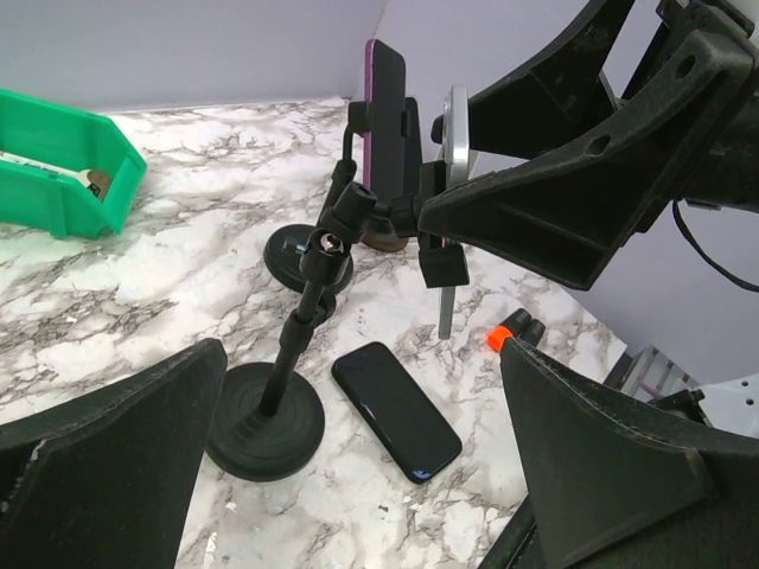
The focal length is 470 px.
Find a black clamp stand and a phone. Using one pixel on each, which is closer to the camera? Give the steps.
Black clamp stand: at (267, 429), depth ≈ 40.2 cm
Phone: at (409, 426), depth ≈ 46.8 cm
Depths: 40.2 < 46.8
Closer to the camera: black clamp stand
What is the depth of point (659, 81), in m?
0.151
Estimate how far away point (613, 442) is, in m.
0.078
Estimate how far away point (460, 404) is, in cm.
52.9
